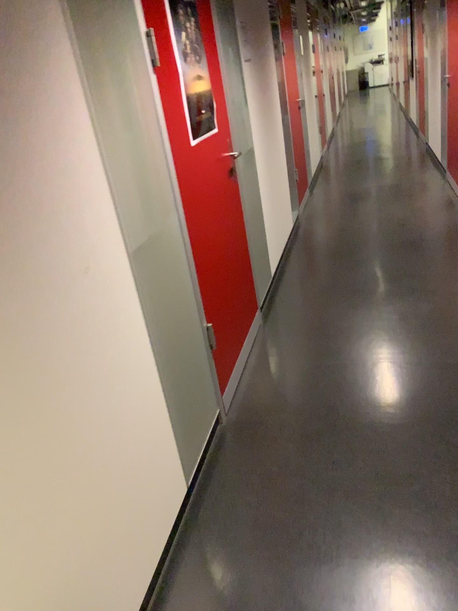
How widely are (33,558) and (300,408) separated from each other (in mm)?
1496

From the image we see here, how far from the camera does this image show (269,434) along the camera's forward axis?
222 cm

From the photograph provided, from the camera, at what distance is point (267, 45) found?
402 centimetres

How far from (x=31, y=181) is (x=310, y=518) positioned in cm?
141

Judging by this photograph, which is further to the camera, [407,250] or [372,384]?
[407,250]

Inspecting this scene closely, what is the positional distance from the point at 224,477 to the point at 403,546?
0.71 meters

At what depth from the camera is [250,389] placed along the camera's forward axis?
2.56 meters

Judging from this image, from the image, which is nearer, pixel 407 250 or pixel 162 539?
pixel 162 539

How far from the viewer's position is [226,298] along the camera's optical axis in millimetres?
2580

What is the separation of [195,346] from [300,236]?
114 inches

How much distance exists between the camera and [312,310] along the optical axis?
10.7 feet

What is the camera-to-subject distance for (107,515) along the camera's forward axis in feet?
4.39

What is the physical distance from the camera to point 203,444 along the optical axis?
214 centimetres

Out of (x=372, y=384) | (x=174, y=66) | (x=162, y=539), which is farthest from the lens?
(x=372, y=384)

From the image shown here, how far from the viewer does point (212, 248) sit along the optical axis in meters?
2.41

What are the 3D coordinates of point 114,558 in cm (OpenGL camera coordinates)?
(-31, -70, -137)

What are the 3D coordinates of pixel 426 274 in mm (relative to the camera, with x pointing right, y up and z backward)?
(1361, 166, -3467)

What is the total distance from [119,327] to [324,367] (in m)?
1.45

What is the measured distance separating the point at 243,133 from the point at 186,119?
1008mm

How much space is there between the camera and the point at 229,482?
199cm

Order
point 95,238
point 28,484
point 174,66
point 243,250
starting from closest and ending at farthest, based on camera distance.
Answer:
point 28,484, point 95,238, point 174,66, point 243,250

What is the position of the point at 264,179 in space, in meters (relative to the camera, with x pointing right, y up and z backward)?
(0.26, 0.86, -3.63)

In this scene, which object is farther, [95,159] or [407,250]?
[407,250]
